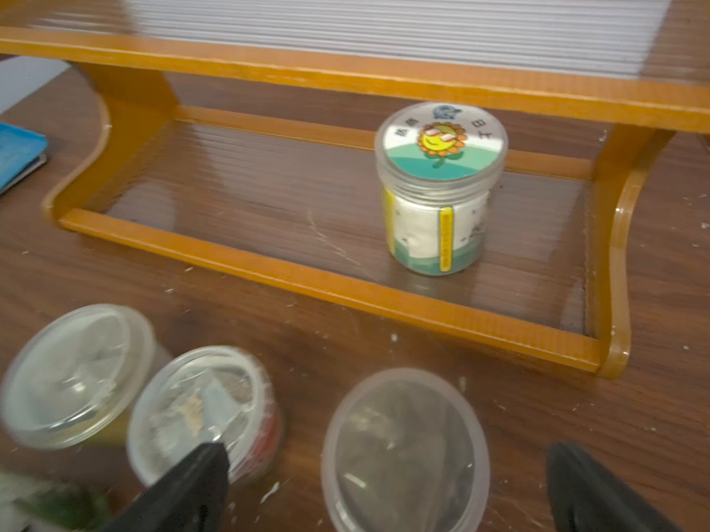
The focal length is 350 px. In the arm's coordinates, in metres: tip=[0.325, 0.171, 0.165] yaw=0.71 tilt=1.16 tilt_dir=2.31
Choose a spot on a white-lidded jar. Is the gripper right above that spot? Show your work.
White-lidded jar: at (440, 144)
Spot straight below the gripper: (386, 507)
Offset right in the image ~ 0.042 m
Offset up in the image ~ 0.184 m
Image right, in the arm's axes = (cos(yaw), sin(yaw)) = (cos(0.71), sin(0.71)) = (0.758, 0.652)
Image up, in the arm's axes = (-sin(yaw), cos(yaw)) = (-0.652, 0.758)
Move = offset right * image right + offset up * image up = 0.042 * (0.758, 0.652) + 0.184 * (-0.652, 0.758) = (-0.088, 0.167) m
Target = tip + move = (0.325, 0.171) + (-0.088, 0.167) = (0.237, 0.338) m
Length of the move = sqrt((-0.088)**2 + 0.167**2) = 0.189 m
Lined up (within 0.02 m)? 0.189 >= 0.02, so no
